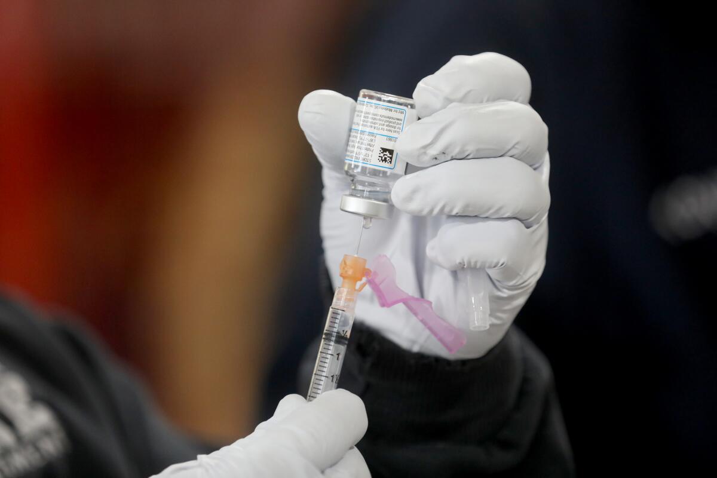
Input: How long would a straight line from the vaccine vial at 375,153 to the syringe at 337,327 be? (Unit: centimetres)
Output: 7.0
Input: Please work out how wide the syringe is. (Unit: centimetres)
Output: 1.0
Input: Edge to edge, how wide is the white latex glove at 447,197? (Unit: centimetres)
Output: 11.3
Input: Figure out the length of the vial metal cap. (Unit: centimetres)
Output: 2.0
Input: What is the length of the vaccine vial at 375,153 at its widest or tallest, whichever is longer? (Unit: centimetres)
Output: 4.7
